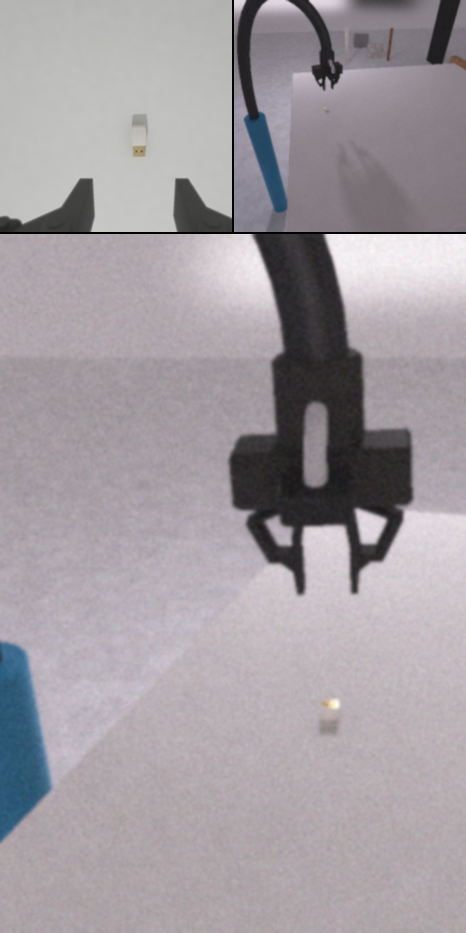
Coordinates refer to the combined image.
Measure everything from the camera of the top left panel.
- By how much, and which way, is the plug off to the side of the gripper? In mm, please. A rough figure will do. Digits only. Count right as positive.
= 5
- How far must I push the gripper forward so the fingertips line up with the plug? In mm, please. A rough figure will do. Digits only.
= 117
